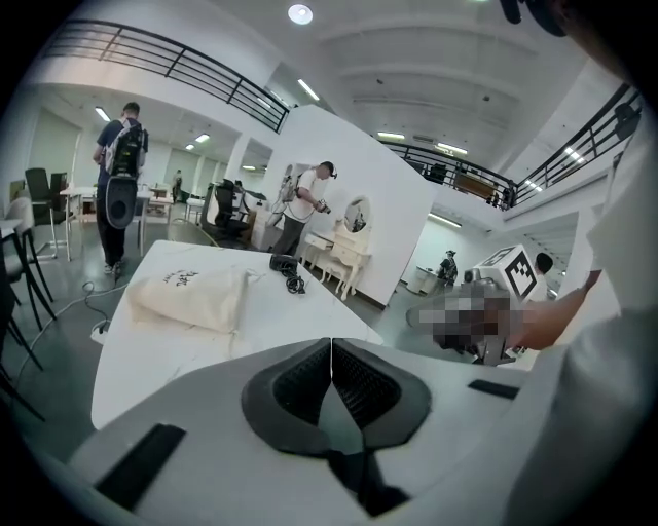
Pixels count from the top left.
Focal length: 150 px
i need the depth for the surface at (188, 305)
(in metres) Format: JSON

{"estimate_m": 0.25}

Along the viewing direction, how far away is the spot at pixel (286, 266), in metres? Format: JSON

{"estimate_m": 0.67}

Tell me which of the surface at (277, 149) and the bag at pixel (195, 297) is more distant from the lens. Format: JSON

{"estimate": "surface at (277, 149)"}

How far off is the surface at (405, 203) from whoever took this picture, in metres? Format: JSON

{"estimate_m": 2.25}

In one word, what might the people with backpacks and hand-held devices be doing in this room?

Recording

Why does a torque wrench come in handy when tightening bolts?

It lets you tighten a bolt to a set torque, so it is neither too loose nor too tight.

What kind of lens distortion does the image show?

Strong fisheye distortion with dark corners

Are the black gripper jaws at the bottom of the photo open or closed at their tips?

The gripper's jaws are closed, with their tips together.

